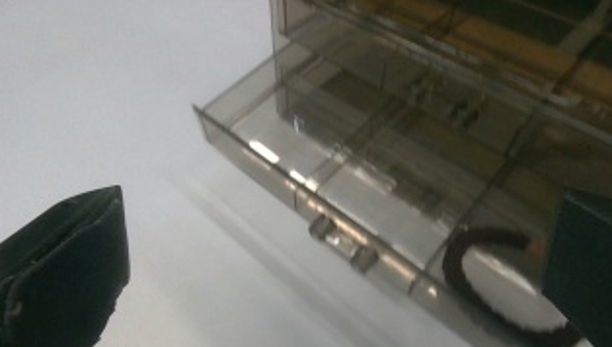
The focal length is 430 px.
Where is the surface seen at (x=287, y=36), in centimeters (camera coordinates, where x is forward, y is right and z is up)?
(25.6, -1.1, 8.3)

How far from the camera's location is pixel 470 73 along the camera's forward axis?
0.190 m

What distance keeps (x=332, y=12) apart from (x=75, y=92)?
0.234 m

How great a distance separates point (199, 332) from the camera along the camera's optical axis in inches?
8.70

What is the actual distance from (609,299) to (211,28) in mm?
380

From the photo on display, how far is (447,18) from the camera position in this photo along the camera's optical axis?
0.301 meters

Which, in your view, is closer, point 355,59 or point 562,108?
point 562,108

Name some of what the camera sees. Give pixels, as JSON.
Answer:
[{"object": "black ring", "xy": [501, 287]}]

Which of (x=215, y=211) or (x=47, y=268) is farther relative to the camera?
(x=215, y=211)

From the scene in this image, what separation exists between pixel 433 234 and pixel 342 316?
76 mm

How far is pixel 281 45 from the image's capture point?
26.5 centimetres

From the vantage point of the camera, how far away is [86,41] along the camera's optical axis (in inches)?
15.03

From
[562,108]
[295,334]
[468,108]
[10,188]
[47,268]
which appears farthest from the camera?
[10,188]

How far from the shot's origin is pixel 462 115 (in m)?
0.197

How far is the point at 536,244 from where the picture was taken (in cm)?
20.2

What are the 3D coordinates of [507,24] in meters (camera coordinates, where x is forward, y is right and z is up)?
(0.282, 0.132, 0.098)

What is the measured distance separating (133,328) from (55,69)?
0.254 metres

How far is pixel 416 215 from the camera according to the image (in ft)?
0.865
